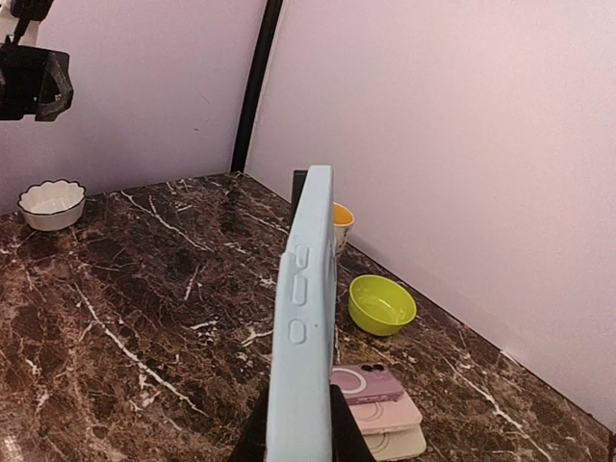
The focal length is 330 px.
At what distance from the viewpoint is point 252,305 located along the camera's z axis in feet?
1.582

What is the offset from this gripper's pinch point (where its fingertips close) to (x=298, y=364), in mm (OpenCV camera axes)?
(0, -24, -27)

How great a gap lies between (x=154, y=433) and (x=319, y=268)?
31.2 cm

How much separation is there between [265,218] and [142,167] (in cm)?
32.9

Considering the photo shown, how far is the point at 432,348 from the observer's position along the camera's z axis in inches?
19.22

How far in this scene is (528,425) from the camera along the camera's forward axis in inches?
14.53

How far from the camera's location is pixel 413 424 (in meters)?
0.324

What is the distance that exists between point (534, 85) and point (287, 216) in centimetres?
57.9

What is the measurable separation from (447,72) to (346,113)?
243 mm

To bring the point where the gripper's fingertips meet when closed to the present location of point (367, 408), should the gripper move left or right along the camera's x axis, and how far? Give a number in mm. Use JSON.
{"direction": "right", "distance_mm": 79}

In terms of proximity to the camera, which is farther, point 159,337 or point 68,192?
point 68,192

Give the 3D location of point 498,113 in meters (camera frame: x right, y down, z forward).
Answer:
(0.349, -0.208, 0.480)

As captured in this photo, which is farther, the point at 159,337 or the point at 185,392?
the point at 159,337

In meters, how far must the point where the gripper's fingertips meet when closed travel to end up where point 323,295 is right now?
0.037

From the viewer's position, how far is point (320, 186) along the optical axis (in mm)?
137

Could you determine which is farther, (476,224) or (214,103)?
(214,103)

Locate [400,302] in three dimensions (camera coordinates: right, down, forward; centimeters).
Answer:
(16.8, 11.7, 51.8)

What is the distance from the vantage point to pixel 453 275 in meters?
0.596

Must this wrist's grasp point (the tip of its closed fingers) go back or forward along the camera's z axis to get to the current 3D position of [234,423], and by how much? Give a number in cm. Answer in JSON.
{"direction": "forward", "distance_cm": 22.0}

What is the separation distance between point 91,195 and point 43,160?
135mm

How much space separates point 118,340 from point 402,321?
0.389 metres

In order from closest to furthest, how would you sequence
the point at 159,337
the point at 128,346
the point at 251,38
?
the point at 128,346
the point at 159,337
the point at 251,38

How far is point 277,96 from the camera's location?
815 millimetres

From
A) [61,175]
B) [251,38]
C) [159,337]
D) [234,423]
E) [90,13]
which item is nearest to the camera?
[234,423]

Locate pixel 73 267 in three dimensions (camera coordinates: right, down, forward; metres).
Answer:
(-0.353, 0.055, 0.433)

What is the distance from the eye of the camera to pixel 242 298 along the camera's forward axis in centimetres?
48.9

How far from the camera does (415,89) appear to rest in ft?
1.886
